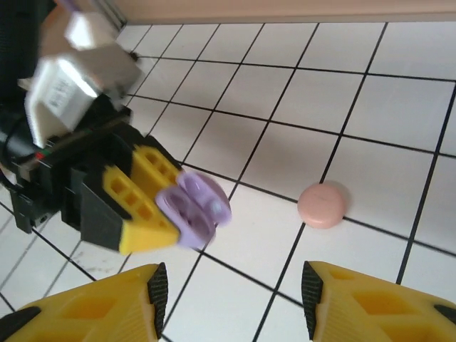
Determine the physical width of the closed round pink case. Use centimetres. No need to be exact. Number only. 5
